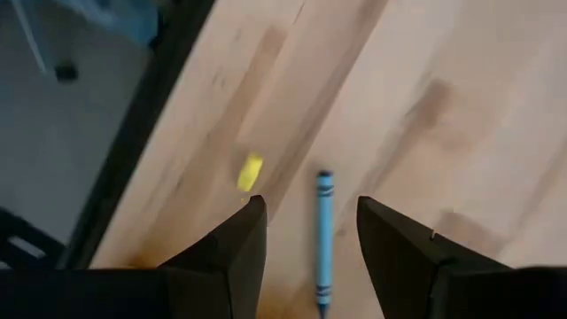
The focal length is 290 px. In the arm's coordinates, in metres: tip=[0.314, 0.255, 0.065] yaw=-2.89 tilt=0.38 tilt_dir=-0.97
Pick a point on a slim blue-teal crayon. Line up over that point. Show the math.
Slim blue-teal crayon: pixel (325, 234)
Where the gripper would land: (320, 191)
Error right in the picture ≈ 0.003 m
Error up in the picture ≈ -0.025 m
Picture right, in the arm's axes = (cos(yaw), sin(yaw)) = (cos(-2.89), sin(-2.89)) = (-0.969, -0.249)
Picture up, in the arm's axes = (-sin(yaw), cos(yaw)) = (0.249, -0.969)
Move = error right · picture right + error up · picture up = 0.003 · (-0.969, -0.249) + (-0.025) · (0.249, -0.969) = (-0.009, 0.023) m
Target = tip + move = (0.314, 0.255) + (-0.009, 0.023) = (0.305, 0.278) m
Length of the move = √((-0.009)² + 0.023²) = 0.025 m
Lined up before moving (within 0.02 m)? 0.025 ≥ 0.02, so no
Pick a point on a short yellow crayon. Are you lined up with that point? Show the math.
Short yellow crayon: pixel (250, 171)
Where the gripper would land: (320, 191)
Error right in the picture ≈ -0.043 m
Error up in the picture ≈ 0.011 m
Picture right, in the arm's axes = (cos(yaw), sin(yaw)) = (cos(-2.89), sin(-2.89)) = (-0.969, -0.249)
Picture up, in the arm's axes = (-sin(yaw), cos(yaw)) = (0.249, -0.969)
Move = error right · picture right + error up · picture up = -0.043 · (-0.969, -0.249) + 0.011 · (0.249, -0.969) = (0.044, 0.000) m
Target = tip + move = (0.314, 0.255) + (0.044, 0.000) = (0.358, 0.255) m
Length of the move = √(0.044² + 0.000²) = 0.044 m
Lined up (within 0.02 m)? 0.044 ≥ 0.02, so no
